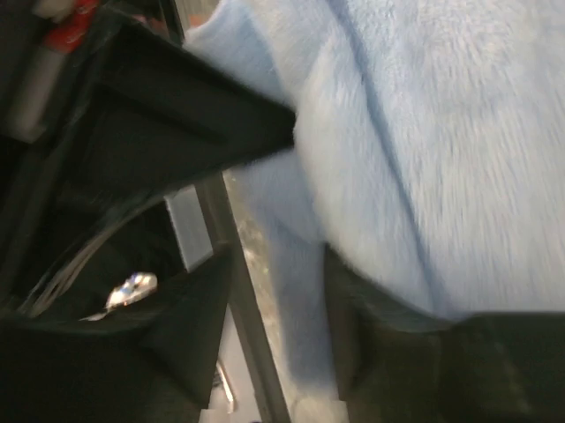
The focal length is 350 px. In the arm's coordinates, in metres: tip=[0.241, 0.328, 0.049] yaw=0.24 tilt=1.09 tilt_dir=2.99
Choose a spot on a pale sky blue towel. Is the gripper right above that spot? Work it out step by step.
Pale sky blue towel: pixel (425, 167)
Where the gripper would land: (300, 245)
Gap right in the image: about 0.042 m
Gap up in the image: about 0.049 m
Image right, in the arm's axes = (cos(yaw), sin(yaw)) = (cos(0.24), sin(0.24)) = (0.971, 0.238)
Image up, in the arm's axes = (-sin(yaw), cos(yaw)) = (-0.238, 0.971)
Move = gap right * image right + gap up * image up = 0.042 * (0.971, 0.238) + 0.049 * (-0.238, 0.971) = (0.029, 0.058) m
Target = tip + move = (0.241, 0.328) + (0.029, 0.058) = (0.270, 0.386) m
Length of the move = sqrt(0.029^2 + 0.058^2) = 0.065 m
Lined up (within 0.02 m)? 0.065 >= 0.02, so no
